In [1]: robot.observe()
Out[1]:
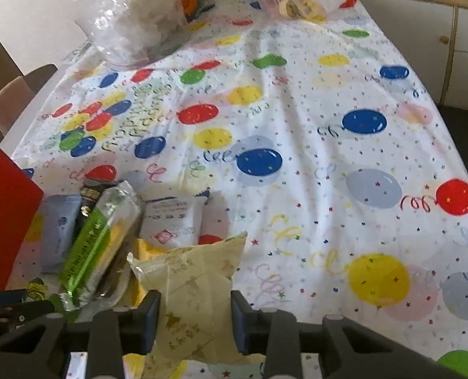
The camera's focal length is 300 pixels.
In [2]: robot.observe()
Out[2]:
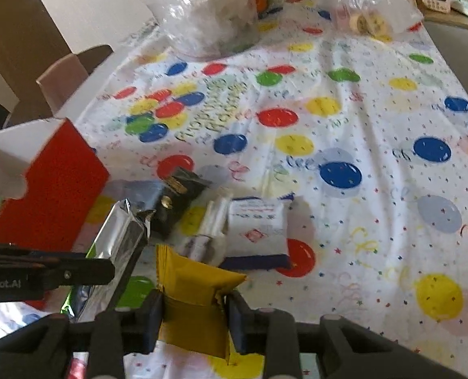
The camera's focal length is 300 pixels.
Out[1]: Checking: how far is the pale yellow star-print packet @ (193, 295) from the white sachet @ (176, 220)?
133 mm
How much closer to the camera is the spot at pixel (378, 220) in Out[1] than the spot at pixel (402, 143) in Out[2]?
81 mm
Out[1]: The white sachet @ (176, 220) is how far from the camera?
252 mm
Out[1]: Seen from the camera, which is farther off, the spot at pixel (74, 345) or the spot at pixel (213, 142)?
the spot at pixel (213, 142)
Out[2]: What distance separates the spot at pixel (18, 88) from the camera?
1726 mm
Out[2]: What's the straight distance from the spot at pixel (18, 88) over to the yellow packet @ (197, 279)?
2363 mm
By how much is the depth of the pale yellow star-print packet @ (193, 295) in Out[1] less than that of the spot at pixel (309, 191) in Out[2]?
169 mm
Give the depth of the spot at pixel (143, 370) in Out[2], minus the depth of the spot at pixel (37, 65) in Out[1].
-801 mm
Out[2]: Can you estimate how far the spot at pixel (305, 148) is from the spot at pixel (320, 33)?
344 mm
